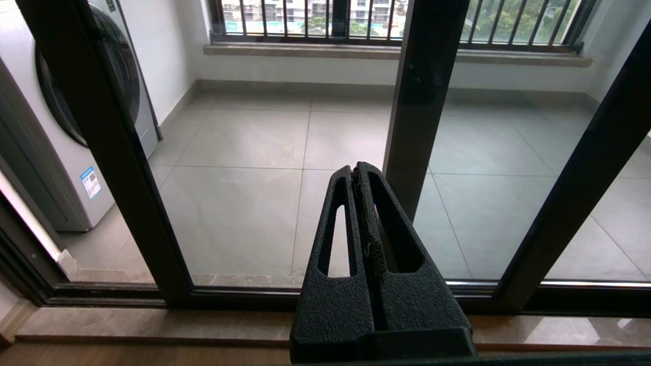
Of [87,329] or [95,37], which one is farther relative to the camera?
[87,329]

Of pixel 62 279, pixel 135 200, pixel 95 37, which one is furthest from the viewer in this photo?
pixel 62 279

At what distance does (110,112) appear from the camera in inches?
21.92

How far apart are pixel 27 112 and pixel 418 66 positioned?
3.194ft

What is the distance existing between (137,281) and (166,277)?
0.20 metres

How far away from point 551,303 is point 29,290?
143.6 centimetres

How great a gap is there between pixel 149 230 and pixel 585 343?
3.683 ft

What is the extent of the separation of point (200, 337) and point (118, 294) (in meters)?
0.29

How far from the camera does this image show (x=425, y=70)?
0.53 meters

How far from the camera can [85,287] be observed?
3.078 ft

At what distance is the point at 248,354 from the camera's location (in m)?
0.85

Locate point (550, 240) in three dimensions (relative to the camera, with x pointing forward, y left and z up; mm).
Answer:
(749, -517, -132)

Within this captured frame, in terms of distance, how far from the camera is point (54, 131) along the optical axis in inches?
36.02

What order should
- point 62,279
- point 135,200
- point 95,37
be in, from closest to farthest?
1. point 95,37
2. point 135,200
3. point 62,279

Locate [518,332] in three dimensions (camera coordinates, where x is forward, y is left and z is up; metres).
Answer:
(0.872, -0.517, -0.401)

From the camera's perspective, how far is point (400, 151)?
632mm

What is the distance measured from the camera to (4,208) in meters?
0.77

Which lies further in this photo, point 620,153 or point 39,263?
point 39,263

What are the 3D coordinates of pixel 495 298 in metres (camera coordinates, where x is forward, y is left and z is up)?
(0.884, -0.461, -0.312)

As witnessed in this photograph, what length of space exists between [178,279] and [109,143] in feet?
1.34

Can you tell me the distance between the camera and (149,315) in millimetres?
909

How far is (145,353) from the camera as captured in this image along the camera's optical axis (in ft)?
2.77
